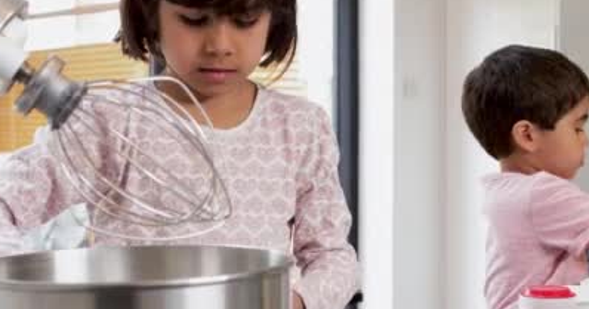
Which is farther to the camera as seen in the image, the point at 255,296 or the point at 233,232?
the point at 233,232

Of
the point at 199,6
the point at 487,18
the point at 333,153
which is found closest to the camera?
the point at 199,6

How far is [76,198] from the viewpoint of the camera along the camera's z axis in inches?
45.3

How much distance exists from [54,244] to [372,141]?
5.21 ft

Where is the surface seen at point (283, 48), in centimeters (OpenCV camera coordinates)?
(-1, -13, 129)

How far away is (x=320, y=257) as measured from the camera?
121 centimetres

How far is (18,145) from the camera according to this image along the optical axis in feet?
9.17

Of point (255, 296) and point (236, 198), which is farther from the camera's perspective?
point (236, 198)

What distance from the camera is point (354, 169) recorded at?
154 inches

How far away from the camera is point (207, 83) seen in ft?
3.98

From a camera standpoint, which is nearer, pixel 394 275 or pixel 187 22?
pixel 187 22

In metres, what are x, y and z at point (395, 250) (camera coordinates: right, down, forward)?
(0.36, 0.34, 3.83)

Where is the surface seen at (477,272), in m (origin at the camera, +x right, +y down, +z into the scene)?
(0.65, 0.42, 3.84)

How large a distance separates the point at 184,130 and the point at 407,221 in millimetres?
3158

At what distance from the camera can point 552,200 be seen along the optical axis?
5.39 feet

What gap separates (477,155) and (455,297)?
0.53 meters

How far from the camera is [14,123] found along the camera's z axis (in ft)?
9.15

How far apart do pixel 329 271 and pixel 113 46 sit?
1.96 meters

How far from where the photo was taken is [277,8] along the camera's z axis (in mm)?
1194

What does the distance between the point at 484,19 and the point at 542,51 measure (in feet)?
6.32

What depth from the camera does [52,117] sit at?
0.57 meters

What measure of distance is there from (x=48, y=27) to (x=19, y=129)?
277mm

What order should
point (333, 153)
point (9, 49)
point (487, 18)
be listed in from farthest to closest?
point (487, 18) → point (333, 153) → point (9, 49)
